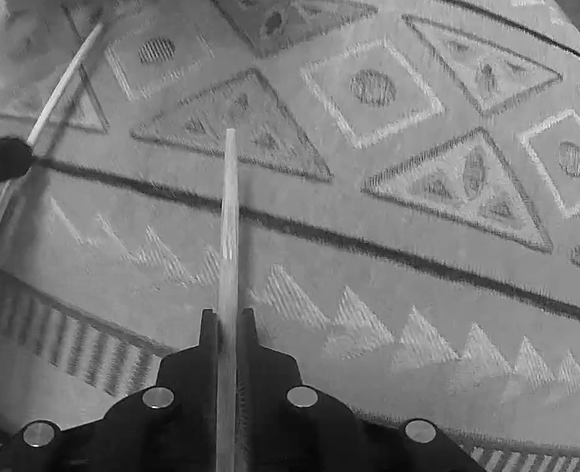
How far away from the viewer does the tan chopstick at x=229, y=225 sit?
143 millimeters
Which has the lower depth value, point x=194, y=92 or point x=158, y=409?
point x=158, y=409
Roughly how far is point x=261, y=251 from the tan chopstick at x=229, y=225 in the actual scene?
16 millimeters
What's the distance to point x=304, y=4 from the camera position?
161 millimeters
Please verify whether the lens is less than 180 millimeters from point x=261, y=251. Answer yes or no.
yes
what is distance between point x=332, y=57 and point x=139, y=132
93 millimeters
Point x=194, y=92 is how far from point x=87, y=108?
57 millimeters
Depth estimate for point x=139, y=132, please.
157 millimeters
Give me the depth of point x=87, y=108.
161 millimeters
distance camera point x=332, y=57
156 millimeters
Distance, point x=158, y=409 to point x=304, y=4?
177 millimeters
